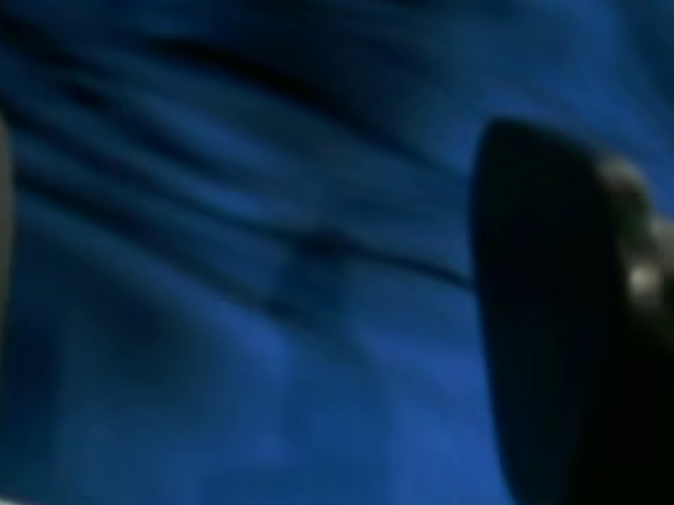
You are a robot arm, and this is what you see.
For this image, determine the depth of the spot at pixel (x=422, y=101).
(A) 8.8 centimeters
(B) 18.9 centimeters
B
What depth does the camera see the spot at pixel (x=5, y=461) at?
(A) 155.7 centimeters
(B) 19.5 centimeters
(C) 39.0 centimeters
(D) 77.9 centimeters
B
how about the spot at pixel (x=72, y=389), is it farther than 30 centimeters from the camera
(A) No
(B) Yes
A
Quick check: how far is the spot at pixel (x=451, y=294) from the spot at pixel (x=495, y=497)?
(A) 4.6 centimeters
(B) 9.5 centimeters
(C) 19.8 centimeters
A
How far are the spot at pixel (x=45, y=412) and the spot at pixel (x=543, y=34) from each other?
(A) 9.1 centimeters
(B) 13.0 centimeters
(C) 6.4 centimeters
B
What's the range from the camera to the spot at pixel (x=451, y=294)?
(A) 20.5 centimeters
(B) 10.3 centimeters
A
